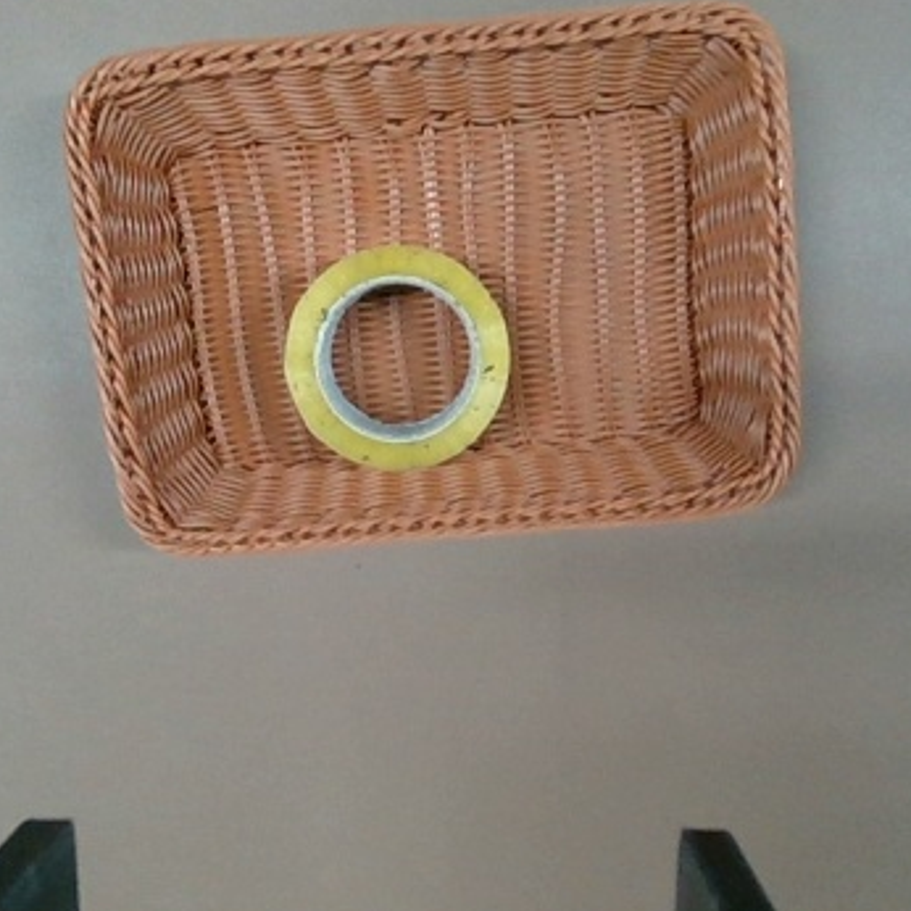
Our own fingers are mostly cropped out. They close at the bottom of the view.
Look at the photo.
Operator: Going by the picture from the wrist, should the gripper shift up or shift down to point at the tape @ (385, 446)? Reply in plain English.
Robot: It's up.
